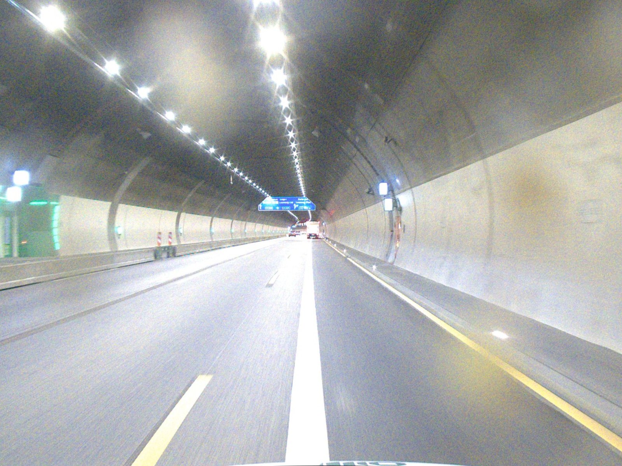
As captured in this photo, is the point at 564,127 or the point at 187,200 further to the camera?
the point at 187,200

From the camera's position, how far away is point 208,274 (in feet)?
71.4

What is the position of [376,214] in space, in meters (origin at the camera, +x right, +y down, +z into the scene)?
(3.98, -1.10, 37.97)

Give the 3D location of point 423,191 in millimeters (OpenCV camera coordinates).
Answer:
(3913, -1391, 21820)

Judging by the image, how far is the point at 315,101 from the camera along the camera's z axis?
1101 inches

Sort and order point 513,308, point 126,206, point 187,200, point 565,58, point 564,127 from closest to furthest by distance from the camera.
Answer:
point 565,58 < point 564,127 < point 513,308 < point 126,206 < point 187,200

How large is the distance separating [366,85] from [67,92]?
1216 centimetres

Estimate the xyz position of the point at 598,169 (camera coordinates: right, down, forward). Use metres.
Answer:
(4.04, -0.85, 8.74)

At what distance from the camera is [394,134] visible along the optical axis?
2189cm

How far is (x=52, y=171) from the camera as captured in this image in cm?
2917

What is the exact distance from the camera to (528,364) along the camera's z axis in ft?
23.4

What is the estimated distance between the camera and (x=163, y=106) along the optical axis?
32.4 meters

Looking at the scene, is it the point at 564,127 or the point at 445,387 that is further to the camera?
the point at 564,127

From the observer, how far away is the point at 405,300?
14.4 m

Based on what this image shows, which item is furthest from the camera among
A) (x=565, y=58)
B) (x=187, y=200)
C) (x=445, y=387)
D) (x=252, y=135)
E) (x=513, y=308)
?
(x=187, y=200)

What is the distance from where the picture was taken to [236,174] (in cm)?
6750

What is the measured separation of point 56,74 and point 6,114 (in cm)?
223

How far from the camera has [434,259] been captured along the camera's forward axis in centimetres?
1957

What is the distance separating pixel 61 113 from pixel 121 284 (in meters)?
11.9

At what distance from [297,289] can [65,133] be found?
52.6 ft

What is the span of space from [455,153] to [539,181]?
206 inches

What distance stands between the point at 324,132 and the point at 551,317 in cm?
2602

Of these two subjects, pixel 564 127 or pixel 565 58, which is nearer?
pixel 565 58
